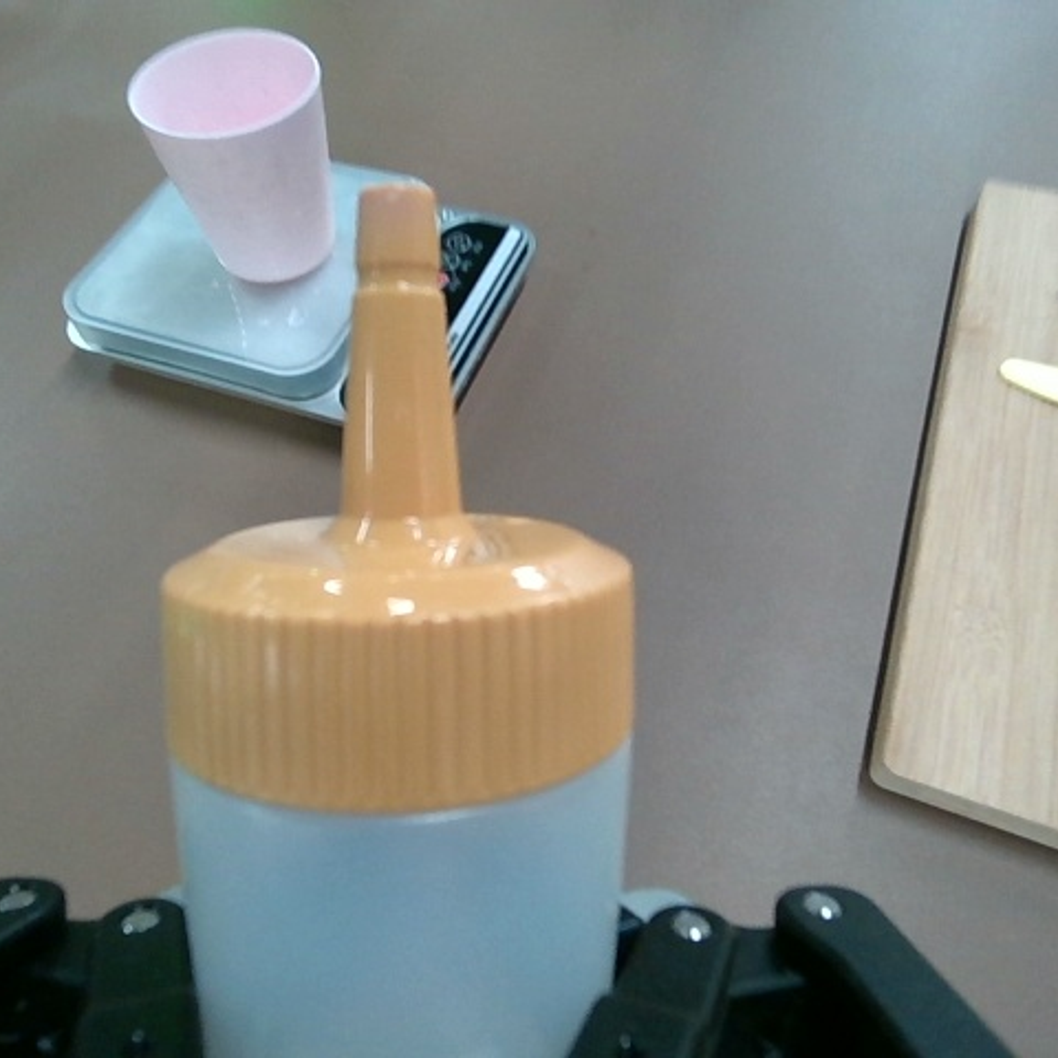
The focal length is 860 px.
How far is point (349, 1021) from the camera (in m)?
0.082
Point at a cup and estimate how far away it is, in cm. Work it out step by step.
Position in the image: (225, 100)
Endpoints: (181, 191), (322, 112)
Span in pixels = √((322 - 181)² + (191 - 112)²) = 162 px
Real span ≈ 6.6 cm
Distance from the camera = focal length × real span / span in pixels = 860 × 6.6 / 162 = 35.0 cm
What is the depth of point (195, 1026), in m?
0.089
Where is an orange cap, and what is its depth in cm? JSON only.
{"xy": [408, 651], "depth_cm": 7.3}
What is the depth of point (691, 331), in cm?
41.8
